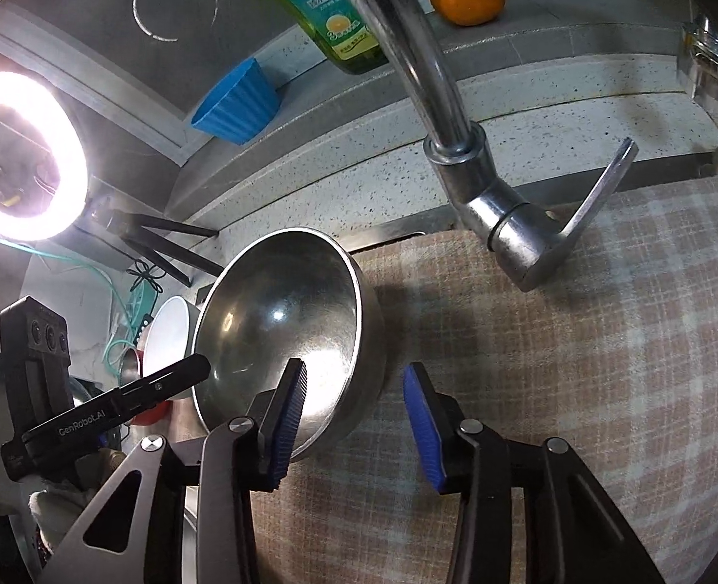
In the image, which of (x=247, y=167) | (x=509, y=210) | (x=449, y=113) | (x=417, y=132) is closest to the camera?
(x=449, y=113)

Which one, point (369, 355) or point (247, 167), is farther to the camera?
point (247, 167)

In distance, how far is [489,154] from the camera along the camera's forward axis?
136 millimetres

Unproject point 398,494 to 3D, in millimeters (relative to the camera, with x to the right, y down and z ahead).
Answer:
(26, 128, 158)

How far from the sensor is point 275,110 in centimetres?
29.7

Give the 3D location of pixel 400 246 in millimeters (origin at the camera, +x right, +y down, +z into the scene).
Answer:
(31, -34, 220)

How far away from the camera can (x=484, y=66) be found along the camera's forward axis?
20.0 centimetres

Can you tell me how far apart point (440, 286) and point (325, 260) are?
0.251 ft

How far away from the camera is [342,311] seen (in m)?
0.19

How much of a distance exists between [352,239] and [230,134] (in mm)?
196

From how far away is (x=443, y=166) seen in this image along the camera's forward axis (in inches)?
5.64

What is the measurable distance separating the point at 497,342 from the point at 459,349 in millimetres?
23

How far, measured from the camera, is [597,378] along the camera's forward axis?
123mm

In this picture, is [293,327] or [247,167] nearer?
[293,327]

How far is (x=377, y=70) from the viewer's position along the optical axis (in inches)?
9.02

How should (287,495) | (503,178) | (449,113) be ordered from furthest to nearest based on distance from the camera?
1. (503,178)
2. (287,495)
3. (449,113)

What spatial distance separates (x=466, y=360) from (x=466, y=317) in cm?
2.6

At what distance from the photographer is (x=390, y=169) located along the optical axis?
29.2 centimetres

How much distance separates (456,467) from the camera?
6.7cm

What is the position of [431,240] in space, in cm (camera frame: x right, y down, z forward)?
(5.1, -3.6, 20.6)

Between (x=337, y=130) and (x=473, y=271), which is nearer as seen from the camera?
(x=473, y=271)

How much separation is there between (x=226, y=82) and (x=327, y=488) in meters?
0.46

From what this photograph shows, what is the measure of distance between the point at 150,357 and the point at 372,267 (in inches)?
10.04
